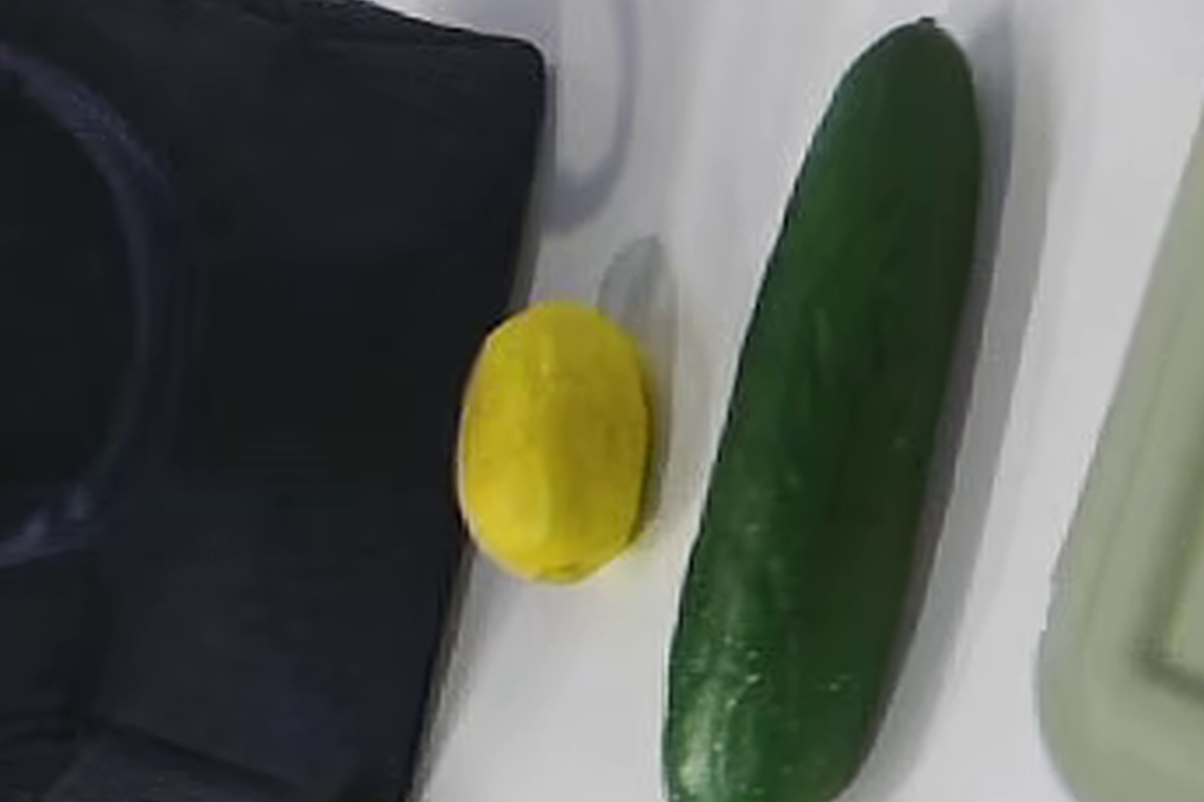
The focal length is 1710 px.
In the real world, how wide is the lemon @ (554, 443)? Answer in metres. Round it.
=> 0.05 m
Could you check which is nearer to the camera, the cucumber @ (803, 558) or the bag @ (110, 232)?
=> the cucumber
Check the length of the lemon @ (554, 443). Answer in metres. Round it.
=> 0.07 m
